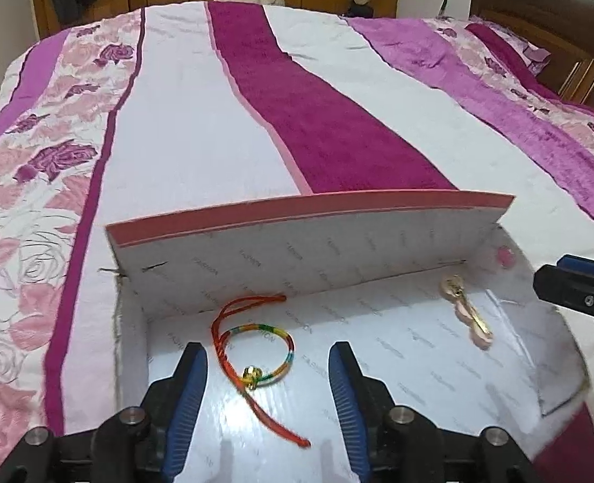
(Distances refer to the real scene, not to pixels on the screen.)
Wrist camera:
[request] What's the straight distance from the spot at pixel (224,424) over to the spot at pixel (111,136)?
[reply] Straight line: 38.5 centimetres.
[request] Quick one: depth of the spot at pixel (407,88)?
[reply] About 62.8 centimetres.
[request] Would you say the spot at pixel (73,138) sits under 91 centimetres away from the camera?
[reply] yes
